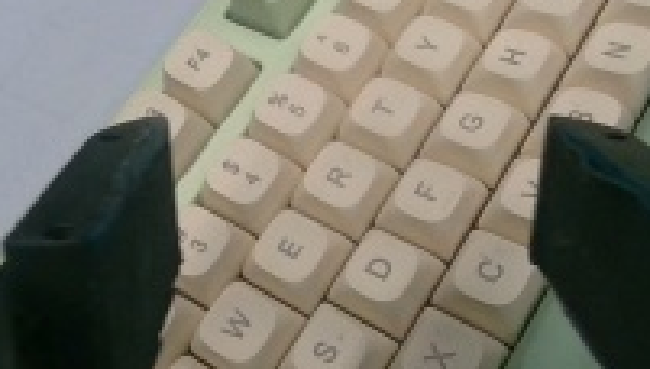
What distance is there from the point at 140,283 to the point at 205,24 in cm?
11.1

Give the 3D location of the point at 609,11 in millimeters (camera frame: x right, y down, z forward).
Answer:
(63, -38, 157)

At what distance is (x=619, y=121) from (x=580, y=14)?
0.098 ft

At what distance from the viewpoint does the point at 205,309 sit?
0.477 ft

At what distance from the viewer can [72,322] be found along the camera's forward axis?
76 mm

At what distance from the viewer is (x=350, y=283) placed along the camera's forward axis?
13.6cm

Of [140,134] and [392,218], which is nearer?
[140,134]

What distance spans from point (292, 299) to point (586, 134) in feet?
0.220

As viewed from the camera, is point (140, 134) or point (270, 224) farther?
point (270, 224)

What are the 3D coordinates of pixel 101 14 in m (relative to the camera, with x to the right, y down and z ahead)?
(-0.078, -0.059, 0.248)

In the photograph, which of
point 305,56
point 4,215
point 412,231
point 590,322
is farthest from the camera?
point 4,215

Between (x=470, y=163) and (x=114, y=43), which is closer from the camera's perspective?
(x=470, y=163)

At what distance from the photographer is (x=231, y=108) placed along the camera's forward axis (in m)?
0.169

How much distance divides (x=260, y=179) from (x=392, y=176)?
0.028m

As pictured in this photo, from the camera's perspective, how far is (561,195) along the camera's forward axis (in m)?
0.099

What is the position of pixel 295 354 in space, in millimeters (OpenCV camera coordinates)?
(-6, 32, 132)

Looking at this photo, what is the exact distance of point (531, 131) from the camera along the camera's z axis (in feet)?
0.485

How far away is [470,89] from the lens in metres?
0.156

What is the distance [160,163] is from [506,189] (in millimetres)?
71

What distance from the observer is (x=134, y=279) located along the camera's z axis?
0.281 feet

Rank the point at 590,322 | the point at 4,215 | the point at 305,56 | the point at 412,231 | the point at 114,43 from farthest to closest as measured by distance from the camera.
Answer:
the point at 114,43, the point at 4,215, the point at 305,56, the point at 412,231, the point at 590,322

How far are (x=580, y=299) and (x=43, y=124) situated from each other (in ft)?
0.612

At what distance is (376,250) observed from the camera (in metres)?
0.139
